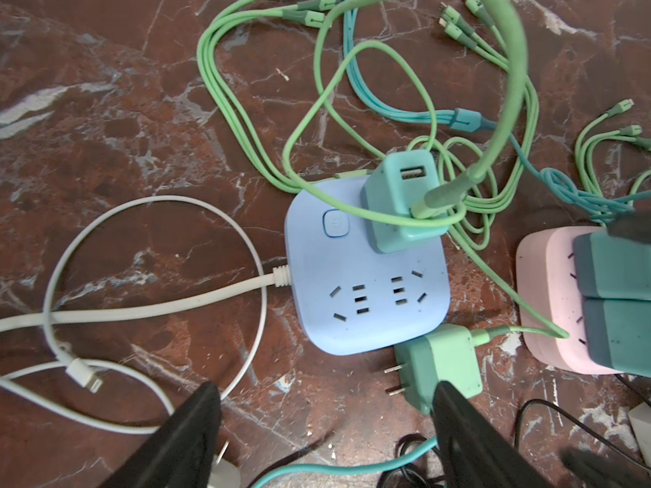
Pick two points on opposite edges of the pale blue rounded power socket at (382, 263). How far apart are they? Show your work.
Physical size ~ 9.8 cm
Edges: (291, 278), (444, 254)
Size in the image = sqrt((444 - 291)**2 + (278 - 254)**2) = 155 px
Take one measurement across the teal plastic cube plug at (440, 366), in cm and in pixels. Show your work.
Physical size ~ 5.1 cm
Edges: (400, 382), (475, 353)
Size in the image = sqrt((475 - 400)**2 + (382 - 353)**2) = 80 px
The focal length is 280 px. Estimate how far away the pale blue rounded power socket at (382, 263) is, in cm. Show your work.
Distance = focal length * physical size / size in the image = 280 * 9.8 / 155 = 17.7 cm
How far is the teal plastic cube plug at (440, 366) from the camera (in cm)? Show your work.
Distance = focal length * physical size / size in the image = 280 * 5.1 / 80 = 17.9 cm
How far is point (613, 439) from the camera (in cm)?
22.3
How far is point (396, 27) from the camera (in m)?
0.24
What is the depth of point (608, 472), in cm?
8.7
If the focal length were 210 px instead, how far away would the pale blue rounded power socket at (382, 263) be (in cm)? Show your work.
Distance = focal length * physical size / size in the image = 210 * 9.8 / 155 = 13.3 cm
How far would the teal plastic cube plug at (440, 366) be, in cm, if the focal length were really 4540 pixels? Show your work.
Distance = focal length * physical size / size in the image = 4540 * 5.1 / 80 = 289.4 cm
